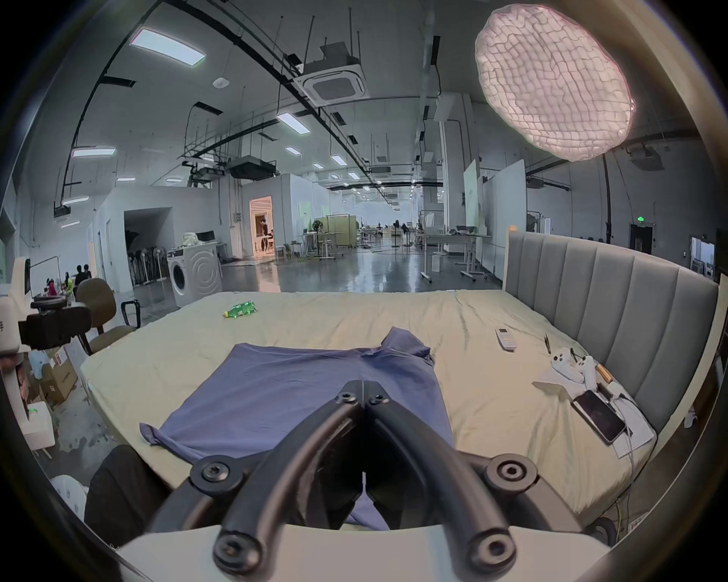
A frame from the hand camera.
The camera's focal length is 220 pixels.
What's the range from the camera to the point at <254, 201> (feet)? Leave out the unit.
22.6
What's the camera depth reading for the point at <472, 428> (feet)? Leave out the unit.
1.1
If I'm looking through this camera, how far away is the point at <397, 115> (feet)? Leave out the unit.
18.7
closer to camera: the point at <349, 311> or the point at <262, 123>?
point at <349, 311>
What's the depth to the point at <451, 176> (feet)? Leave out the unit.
17.1
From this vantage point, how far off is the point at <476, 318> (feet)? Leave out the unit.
2.6
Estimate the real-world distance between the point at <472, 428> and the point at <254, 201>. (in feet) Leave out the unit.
28.2
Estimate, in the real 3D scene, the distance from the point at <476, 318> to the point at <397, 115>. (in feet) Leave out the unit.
25.8
